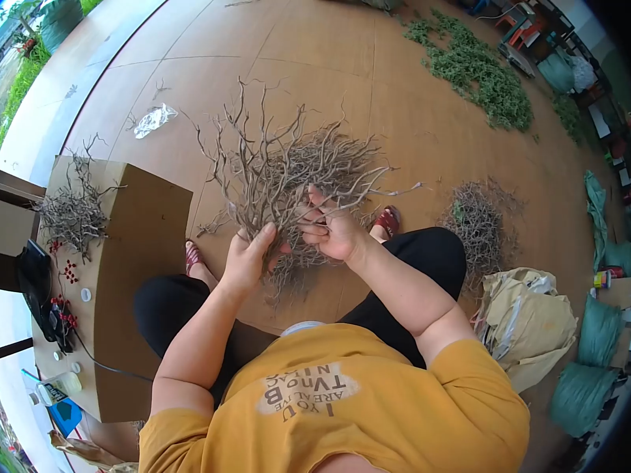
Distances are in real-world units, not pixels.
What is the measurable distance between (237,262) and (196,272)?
1.682 ft

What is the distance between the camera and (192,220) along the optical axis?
0.82 m

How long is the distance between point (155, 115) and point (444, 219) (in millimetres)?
1366

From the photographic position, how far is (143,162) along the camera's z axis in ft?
2.71

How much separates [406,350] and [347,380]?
0.20 m

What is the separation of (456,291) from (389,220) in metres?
0.47

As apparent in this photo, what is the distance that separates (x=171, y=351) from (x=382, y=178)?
2.971ft

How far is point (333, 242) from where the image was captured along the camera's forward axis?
37.7cm

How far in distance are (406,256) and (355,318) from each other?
0.18 m

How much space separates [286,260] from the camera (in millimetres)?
800

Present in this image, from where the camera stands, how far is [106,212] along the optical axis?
0.40m

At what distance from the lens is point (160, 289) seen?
0.39m

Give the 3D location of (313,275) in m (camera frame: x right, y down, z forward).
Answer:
(-0.007, 0.136, 0.841)

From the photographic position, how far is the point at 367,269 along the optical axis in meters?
0.38

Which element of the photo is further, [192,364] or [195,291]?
[195,291]

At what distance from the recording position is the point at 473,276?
0.88 meters

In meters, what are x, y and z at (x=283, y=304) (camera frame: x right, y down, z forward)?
(-0.108, 0.237, 0.820)

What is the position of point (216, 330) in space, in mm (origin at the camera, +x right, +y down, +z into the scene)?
(-148, 145, 328)

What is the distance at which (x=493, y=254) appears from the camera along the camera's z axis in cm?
88.2
